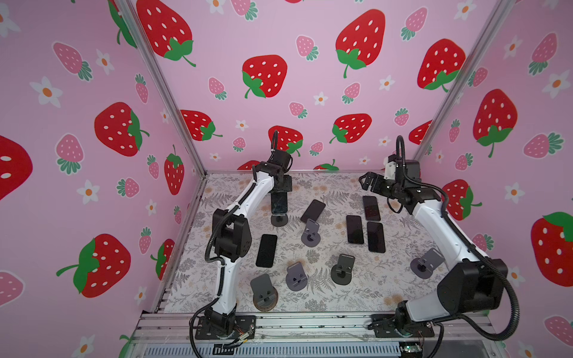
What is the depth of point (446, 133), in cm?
97.6
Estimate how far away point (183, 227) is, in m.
1.065
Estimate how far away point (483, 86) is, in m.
0.798
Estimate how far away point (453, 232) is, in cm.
48.8
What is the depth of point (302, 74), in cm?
88.2
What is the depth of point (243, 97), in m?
0.947
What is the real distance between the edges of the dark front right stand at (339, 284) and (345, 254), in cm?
14.5
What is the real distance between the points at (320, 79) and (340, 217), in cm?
61.3
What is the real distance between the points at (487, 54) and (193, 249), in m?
1.361
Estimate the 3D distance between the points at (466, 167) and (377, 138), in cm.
40.3
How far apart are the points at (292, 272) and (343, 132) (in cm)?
70.4
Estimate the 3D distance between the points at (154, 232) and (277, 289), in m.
0.522
